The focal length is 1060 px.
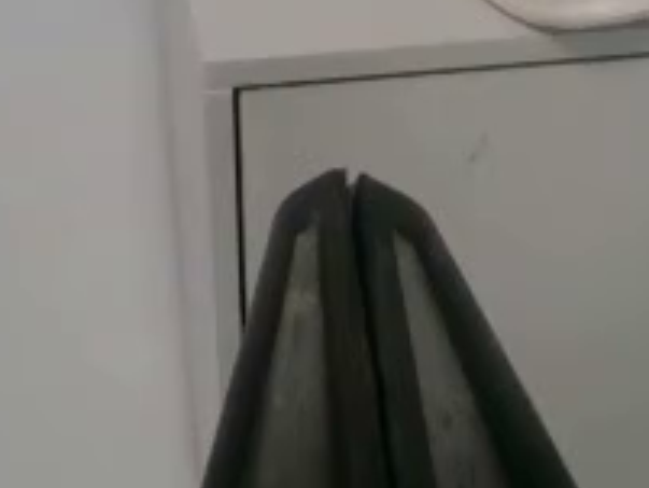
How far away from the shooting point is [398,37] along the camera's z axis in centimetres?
26.3

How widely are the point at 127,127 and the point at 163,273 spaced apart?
9.0 centimetres

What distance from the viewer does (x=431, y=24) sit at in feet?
0.88

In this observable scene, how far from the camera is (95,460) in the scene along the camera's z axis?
0.63m

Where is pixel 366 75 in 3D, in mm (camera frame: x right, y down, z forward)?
(10, -42, 262)

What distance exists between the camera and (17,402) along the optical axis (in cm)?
58.8

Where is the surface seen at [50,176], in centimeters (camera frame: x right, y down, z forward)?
(-13.5, -3.3, 51.1)

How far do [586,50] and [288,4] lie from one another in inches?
3.01

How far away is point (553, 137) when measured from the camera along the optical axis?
28.6cm

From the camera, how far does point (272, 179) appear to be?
0.27 metres

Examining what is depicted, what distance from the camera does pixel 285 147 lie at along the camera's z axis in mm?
267

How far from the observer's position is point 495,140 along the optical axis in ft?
0.93

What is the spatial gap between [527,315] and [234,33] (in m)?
0.13

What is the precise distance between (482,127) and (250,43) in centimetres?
6.6

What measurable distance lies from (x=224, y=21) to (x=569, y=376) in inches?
6.52

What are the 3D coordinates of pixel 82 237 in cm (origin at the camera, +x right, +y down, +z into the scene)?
(-12.4, -0.4, 53.3)

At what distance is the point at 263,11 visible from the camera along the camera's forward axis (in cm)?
27.0

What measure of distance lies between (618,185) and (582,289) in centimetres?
3.7
